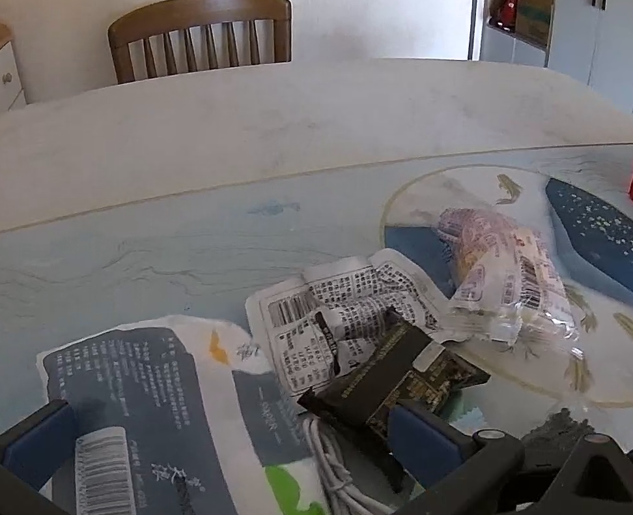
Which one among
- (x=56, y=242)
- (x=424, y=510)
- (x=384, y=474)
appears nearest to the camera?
(x=424, y=510)

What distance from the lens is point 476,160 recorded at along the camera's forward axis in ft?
1.346

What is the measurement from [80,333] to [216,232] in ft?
0.367

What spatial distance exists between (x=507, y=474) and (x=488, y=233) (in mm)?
176

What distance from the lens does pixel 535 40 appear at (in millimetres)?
2469

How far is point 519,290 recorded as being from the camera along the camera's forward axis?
225 millimetres

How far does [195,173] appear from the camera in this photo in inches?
14.70

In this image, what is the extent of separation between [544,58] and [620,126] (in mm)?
2324

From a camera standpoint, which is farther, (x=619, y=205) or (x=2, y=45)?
(x=2, y=45)

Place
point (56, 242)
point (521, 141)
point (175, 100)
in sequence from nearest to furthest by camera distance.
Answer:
point (56, 242)
point (521, 141)
point (175, 100)

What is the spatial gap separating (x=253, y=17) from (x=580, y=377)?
109.5 cm

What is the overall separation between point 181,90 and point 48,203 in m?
0.249

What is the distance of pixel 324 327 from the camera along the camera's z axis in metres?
0.224

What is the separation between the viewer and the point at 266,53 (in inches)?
45.77

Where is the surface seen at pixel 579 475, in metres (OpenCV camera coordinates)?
(0.051, 0.038, 0.074)

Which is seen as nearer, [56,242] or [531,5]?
[56,242]

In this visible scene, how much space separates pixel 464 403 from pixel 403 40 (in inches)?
51.42

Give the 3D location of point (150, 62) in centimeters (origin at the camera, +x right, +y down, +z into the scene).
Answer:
(-37.0, -46.2, 103.0)

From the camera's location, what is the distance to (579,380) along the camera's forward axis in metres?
0.225

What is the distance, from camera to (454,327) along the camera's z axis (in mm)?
240

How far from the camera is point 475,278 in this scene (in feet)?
0.746

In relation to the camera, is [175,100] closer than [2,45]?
Yes

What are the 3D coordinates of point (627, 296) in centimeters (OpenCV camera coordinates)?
(21.0, 2.2, 27.8)
